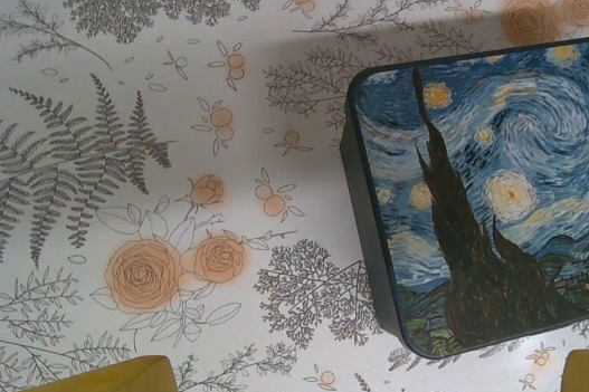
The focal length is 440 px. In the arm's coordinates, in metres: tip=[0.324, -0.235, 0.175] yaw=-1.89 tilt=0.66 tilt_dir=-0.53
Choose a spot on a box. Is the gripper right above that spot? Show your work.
Box: at (526, 189)
Where the gripper would land: (324, 325)
Offset right in the picture ≈ 0.084 m
Offset up in the picture ≈ 0.061 m
Picture right, in the arm's axes = (cos(yaw), sin(yaw)) = (cos(-1.89), sin(-1.89)) = (-0.314, -0.949)
Picture up, in the arm's axes = (-sin(yaw), cos(yaw)) = (0.949, -0.314)
Move = offset right × picture right + offset up × picture up = 0.084 × (-0.314, -0.949) + 0.061 × (0.949, -0.314) = (0.032, -0.099) m
New position = tip + move = (0.324, -0.235) + (0.032, -0.099) = (0.356, -0.334) m
Distance to move = √(0.032² + (-0.099)²) = 0.104 m
Lined up (within 0.02 m)? 0.104 ≥ 0.02, so no
